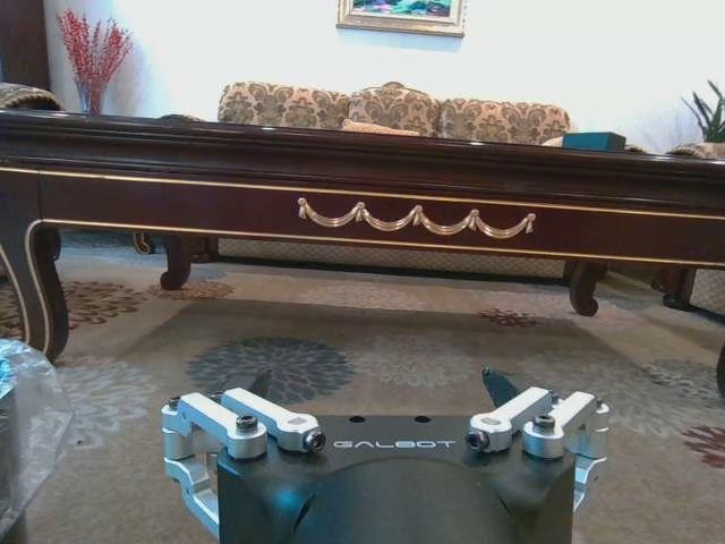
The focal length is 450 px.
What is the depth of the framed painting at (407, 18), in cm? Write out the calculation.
Real size ~ 78.2 cm
Endpoints: (338, 18), (463, 18)
Size in pixels = 463 - 338 = 125 px
Depth = focal length * real size / size in pixels = 450 * 78.2 / 125 = 281.5 cm
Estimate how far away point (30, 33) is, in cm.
262.4
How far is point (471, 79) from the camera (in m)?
2.81
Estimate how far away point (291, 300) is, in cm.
157.8
